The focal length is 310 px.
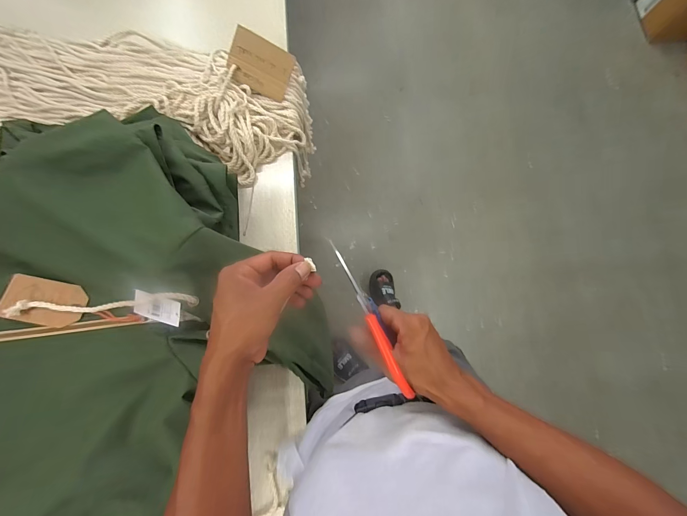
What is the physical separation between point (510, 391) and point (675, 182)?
1279mm

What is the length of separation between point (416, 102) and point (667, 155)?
125.0 cm

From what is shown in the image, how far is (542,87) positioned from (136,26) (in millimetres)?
1754

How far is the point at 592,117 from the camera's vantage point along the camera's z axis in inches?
61.72

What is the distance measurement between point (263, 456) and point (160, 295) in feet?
1.006

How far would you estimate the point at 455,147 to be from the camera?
1428 mm

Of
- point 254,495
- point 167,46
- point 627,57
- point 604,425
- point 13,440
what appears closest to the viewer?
point 13,440

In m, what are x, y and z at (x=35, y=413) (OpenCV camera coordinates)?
(-0.384, 0.194, 0.382)

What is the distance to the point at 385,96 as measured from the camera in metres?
1.475

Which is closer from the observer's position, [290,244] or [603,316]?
[290,244]

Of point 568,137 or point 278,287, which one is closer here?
point 278,287

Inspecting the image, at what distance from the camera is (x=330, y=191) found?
1.353 metres

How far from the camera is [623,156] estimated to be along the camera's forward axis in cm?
153.2

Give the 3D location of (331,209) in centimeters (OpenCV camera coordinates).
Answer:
(-5.4, -21.7, 136.2)

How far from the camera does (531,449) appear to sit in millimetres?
289

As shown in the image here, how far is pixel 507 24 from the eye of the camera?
155.4 cm

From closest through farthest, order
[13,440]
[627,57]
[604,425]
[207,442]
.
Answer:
1. [207,442]
2. [13,440]
3. [604,425]
4. [627,57]

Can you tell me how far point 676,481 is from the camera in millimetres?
1212

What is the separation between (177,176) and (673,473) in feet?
6.533

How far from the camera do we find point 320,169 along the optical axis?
1.336 m

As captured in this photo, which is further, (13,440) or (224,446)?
(13,440)

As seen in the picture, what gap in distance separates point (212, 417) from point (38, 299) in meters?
0.334

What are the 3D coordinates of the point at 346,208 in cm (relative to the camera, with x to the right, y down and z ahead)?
(1.1, -22.2, 137.1)
